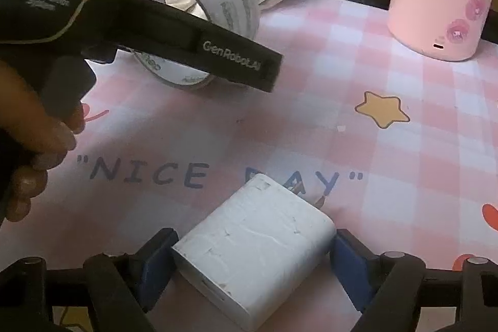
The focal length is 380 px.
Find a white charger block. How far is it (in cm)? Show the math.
Pixel: (255, 256)
Endpoints: (215, 209), (298, 286)
Size in the image = sqrt((298 - 215)**2 + (286 - 209)**2) = 113 px
Real size ~ 4.0 cm
Depth = focal length * real size / size in the image = 380 * 4.0 / 113 = 13.5 cm
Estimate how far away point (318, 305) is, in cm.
15.1
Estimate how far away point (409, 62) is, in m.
0.279
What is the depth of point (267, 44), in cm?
29.2
